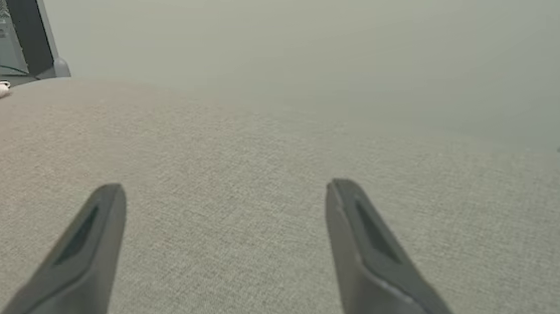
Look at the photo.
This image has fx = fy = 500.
Prompt: Measure how far pixel (144, 175) and pixel (162, 140) are from each other. In m, please.
Response: around 0.056m

Prompt: How far into the scene is pixel (162, 140), counting from the camera? In m, please.
Response: around 0.356m

Prompt: What is the distance between the camera and pixel (249, 287)? In m, please.
Response: around 0.215m

